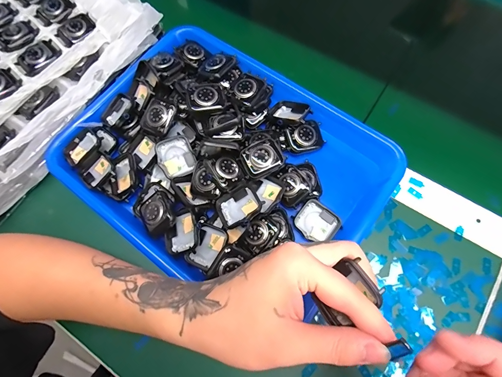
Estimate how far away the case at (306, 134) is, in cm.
32.8
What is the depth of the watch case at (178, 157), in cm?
31.5
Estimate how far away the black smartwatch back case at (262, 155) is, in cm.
30.3
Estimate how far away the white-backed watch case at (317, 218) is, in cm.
30.3
